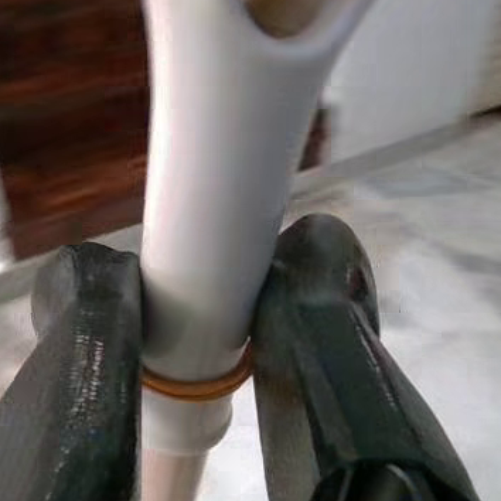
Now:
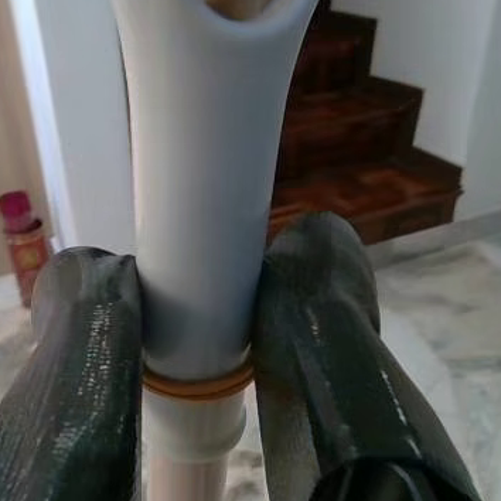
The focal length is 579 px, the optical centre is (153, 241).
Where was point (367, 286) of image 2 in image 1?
on the gripper
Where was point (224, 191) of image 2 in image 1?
moved
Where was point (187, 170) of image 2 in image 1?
moved
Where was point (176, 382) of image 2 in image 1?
moved
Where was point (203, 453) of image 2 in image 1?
on the gripper
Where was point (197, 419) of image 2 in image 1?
on the gripper
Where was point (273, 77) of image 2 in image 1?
on the gripper
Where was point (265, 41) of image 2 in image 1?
on the gripper
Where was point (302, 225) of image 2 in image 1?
on the gripper
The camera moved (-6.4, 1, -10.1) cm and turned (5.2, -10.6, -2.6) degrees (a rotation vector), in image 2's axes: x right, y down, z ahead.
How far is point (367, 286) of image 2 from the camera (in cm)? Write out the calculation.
Same point in image 1: it moves with the camera, so can't triangulate
Estimated depth ≈ 9.6 cm
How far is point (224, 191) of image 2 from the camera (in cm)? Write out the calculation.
Same point in image 1: it moved, so can't triangulate
Estimated depth ≈ 8.0 cm
